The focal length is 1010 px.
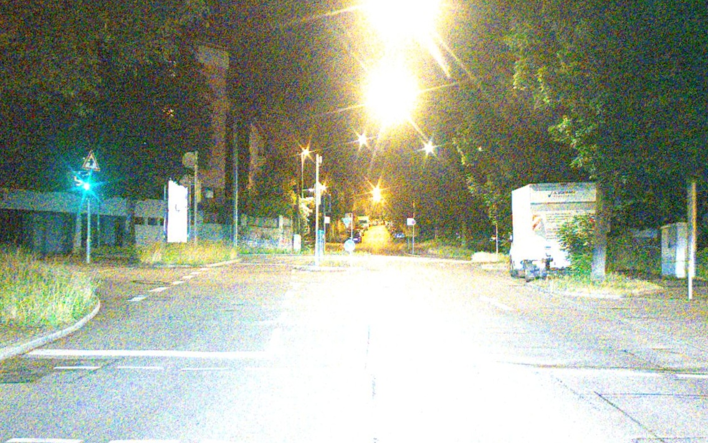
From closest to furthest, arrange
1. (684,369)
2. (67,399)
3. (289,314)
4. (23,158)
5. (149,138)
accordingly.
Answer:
1. (67,399)
2. (684,369)
3. (289,314)
4. (23,158)
5. (149,138)

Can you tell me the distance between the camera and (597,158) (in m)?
27.0

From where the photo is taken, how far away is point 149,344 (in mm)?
13938

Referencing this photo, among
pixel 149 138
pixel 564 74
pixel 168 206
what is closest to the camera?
pixel 564 74

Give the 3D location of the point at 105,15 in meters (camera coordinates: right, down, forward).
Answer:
(-4.65, -3.66, 19.09)

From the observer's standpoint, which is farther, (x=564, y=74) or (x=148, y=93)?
(x=148, y=93)

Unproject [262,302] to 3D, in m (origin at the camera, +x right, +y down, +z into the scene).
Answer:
(-1.95, 1.66, 21.72)

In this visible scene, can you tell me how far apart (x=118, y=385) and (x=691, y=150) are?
1907 centimetres

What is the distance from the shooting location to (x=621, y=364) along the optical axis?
12.0 metres

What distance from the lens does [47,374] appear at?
10897 mm

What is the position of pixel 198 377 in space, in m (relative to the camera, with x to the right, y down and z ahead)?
(-1.65, 1.58, 10.80)

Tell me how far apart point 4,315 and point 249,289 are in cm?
1061

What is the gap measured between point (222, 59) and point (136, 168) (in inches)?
1028

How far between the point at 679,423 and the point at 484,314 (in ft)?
36.6

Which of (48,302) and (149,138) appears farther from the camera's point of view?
(149,138)

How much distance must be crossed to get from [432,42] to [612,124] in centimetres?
2037

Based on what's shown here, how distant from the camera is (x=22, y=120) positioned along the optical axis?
4336 cm

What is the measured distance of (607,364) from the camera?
11977 mm

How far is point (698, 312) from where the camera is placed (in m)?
19.5

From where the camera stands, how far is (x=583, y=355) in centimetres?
1314

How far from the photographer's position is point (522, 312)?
20209mm

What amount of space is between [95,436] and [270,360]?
15.4 ft

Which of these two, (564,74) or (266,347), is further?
(564,74)
